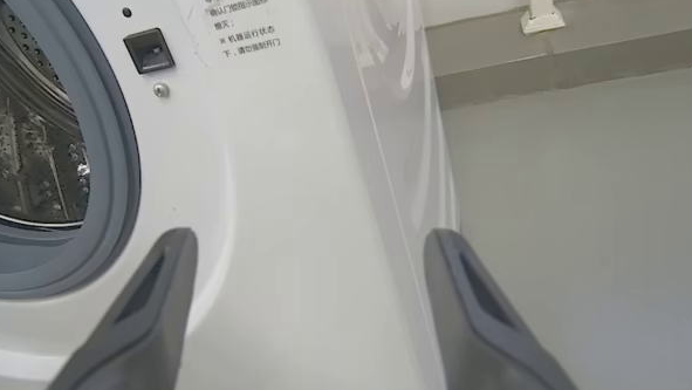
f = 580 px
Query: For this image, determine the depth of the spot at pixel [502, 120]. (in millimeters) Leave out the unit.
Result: 891
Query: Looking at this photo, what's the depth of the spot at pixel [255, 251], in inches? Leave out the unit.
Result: 12.3
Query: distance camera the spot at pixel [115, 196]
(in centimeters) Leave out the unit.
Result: 32.6
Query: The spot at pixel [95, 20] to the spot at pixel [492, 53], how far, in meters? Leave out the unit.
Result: 0.747
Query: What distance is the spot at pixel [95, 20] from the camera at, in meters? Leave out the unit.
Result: 0.263
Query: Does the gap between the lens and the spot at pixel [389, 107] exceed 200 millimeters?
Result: Yes
